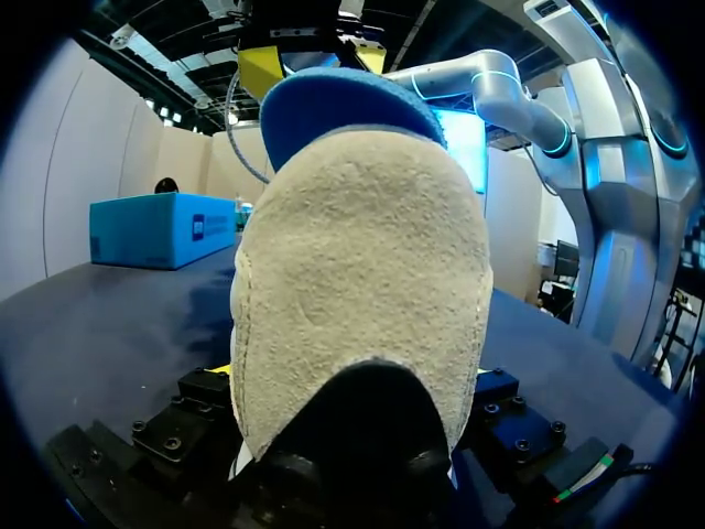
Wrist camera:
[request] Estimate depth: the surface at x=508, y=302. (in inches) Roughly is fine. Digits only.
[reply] 13
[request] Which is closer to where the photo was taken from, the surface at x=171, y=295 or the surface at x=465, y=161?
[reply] surface at x=171, y=295
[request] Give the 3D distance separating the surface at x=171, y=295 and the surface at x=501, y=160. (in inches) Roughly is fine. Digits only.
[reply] 111
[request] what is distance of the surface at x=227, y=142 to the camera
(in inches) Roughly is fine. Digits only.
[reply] 84
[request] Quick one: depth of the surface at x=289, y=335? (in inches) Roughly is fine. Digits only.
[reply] 2
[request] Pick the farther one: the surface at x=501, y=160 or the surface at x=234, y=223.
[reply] surface at x=501, y=160
